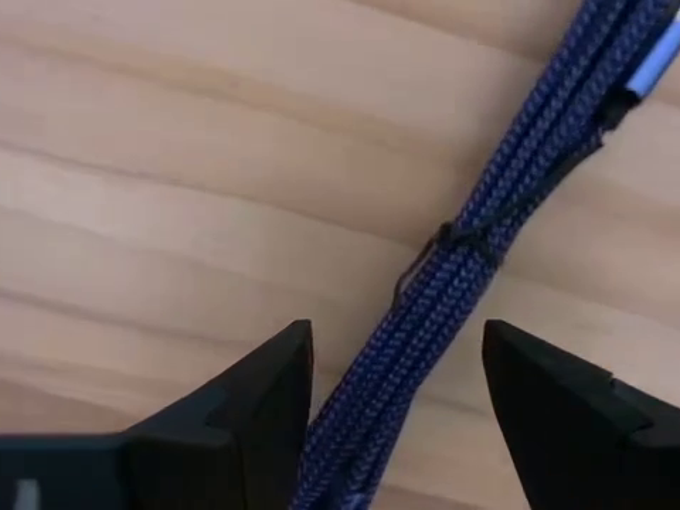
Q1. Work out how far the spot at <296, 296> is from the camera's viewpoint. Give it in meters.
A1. 0.132 m

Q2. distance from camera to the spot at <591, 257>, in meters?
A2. 0.128 m

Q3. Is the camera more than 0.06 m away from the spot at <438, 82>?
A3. Yes

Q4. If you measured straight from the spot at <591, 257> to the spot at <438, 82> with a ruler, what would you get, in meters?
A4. 0.065 m

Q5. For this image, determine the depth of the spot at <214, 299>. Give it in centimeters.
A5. 13.3 cm

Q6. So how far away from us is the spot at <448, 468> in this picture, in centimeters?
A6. 13.8 cm

